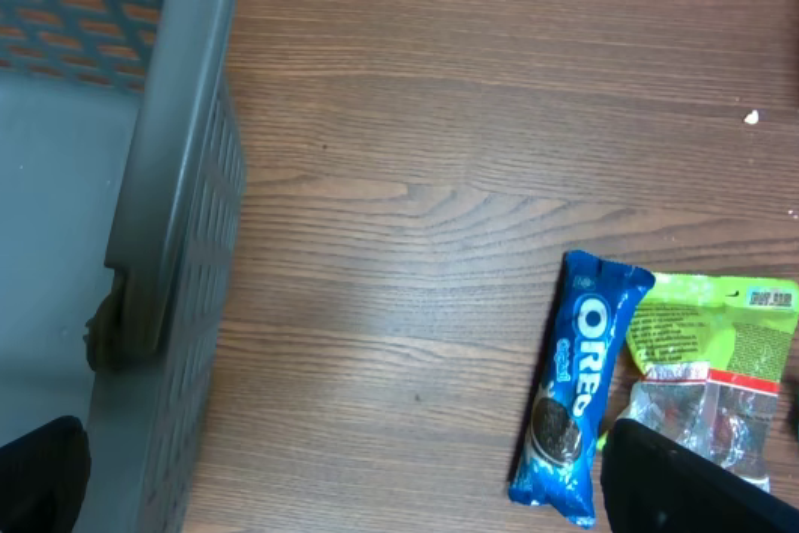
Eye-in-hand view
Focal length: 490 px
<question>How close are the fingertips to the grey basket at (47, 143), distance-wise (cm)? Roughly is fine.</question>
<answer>39 centimeters</answer>
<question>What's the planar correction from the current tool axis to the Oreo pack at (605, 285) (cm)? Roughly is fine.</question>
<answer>20 centimeters to the right, then 10 centimeters down</answer>
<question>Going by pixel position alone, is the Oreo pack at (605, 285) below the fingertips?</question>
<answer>no</answer>
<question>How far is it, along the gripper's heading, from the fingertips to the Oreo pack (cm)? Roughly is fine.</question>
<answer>25 centimeters</answer>
